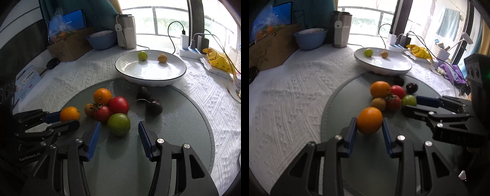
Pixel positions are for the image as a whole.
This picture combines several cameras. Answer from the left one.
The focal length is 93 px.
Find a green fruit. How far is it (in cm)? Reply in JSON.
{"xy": [119, 124], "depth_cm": 11.4}
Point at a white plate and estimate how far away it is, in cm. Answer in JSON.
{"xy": [150, 80], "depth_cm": 14.6}
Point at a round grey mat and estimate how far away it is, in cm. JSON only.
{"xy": [180, 135], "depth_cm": 10.5}
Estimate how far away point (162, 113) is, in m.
0.14
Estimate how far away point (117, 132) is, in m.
0.12
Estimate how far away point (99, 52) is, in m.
0.40
